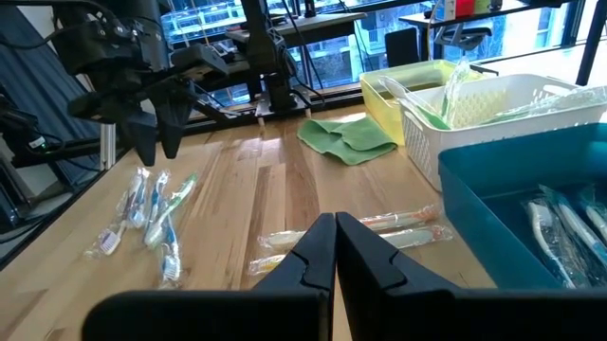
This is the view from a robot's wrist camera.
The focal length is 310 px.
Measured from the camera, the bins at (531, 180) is 334mm away.
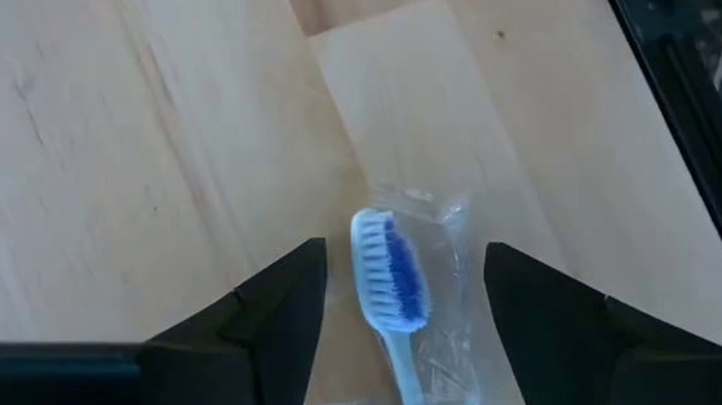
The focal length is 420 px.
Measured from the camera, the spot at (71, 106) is 107mm away.
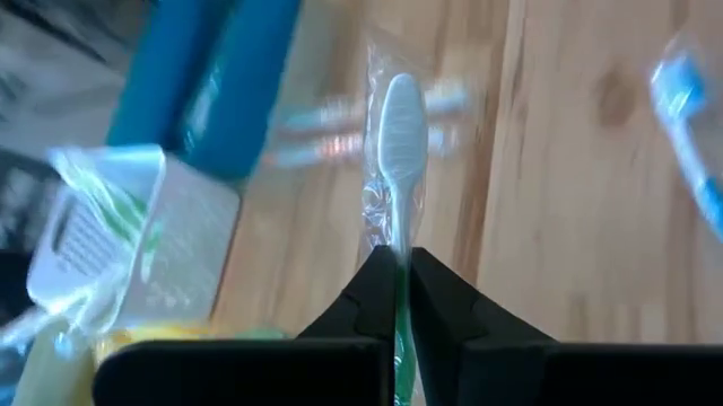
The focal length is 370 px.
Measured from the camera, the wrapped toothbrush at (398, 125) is 113mm away.
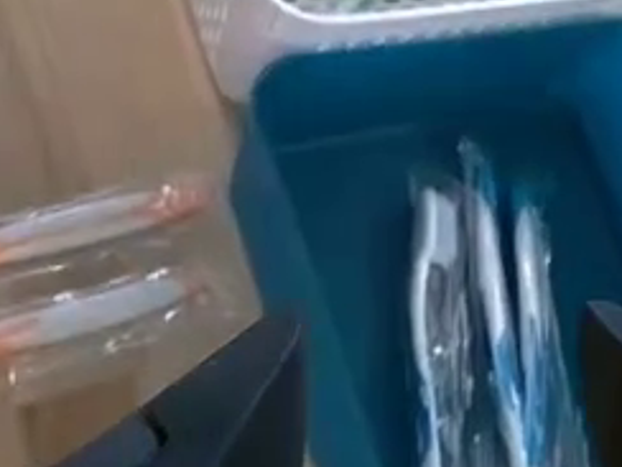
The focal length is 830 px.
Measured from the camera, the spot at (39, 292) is 289mm away.
